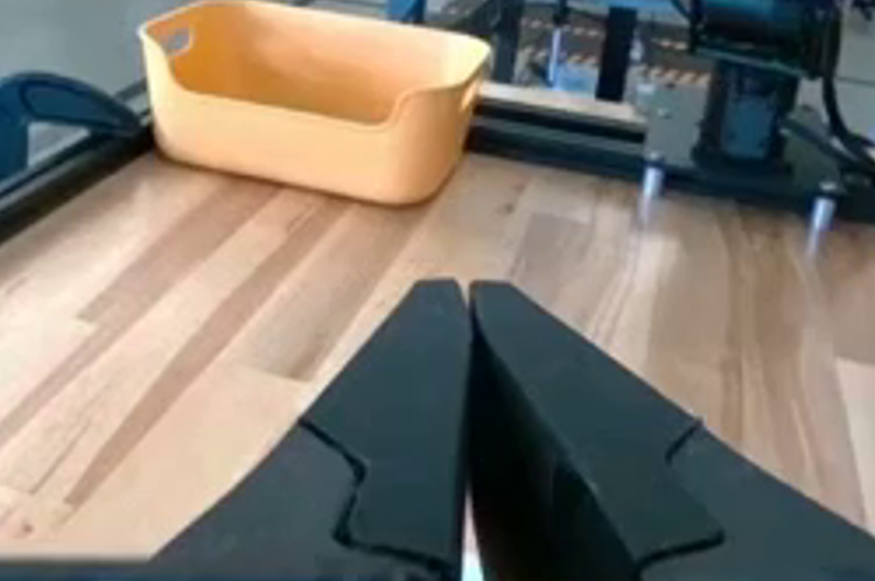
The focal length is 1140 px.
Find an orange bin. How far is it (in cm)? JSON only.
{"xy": [344, 85], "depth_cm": 76.7}
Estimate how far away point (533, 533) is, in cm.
7.8
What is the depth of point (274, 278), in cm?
56.3
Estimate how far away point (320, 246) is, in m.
0.60
